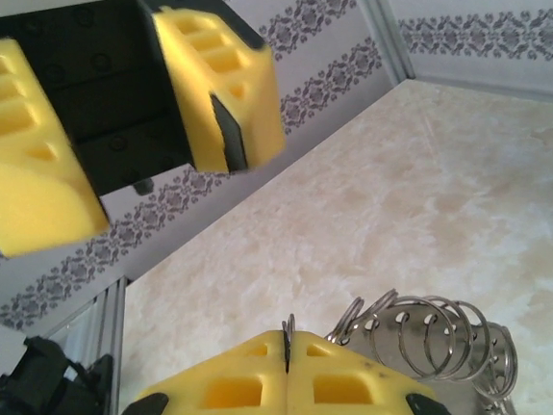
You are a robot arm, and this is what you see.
<question>i need the depth for the spot at pixel 374,70
A: 48.1 cm B: 79.2 cm C: 29.2 cm</question>
<answer>B: 79.2 cm</answer>
<question>depth of the spot at pixel 520,376
A: 19.7 cm B: 9.4 cm C: 13.6 cm D: 28.5 cm</question>
<answer>D: 28.5 cm</answer>
<question>How far apart are the spot at pixel 71,22 and the spot at pixel 520,376 in real space, point to point?
A: 65.5 cm B: 35.9 cm C: 10.8 cm D: 19.7 cm</question>
<answer>B: 35.9 cm</answer>
<question>Estimate the camera's range to the spot at pixel 256,367.
A: 7.3 cm B: 3.7 cm</question>
<answer>A: 7.3 cm</answer>
<question>Tell me which of the spot at pixel 392,148 and the spot at pixel 71,22 sits nearer to the lens.
A: the spot at pixel 71,22 B: the spot at pixel 392,148</question>
<answer>A: the spot at pixel 71,22</answer>
<question>Judging by depth only, is the spot at pixel 118,69 nearer to the viewer than the spot at pixel 22,69?
A: Yes B: No</question>
<answer>B: No</answer>
